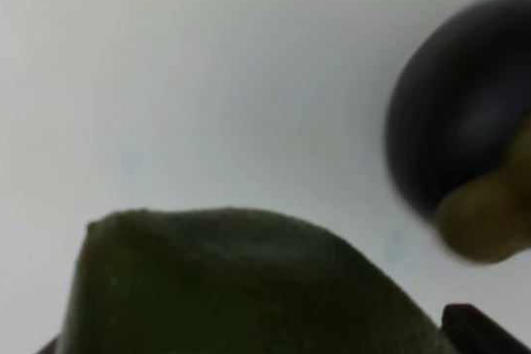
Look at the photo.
From the image, the width of the green fruit seen at x=484, y=222 is estimated at 2.1 centimetres.
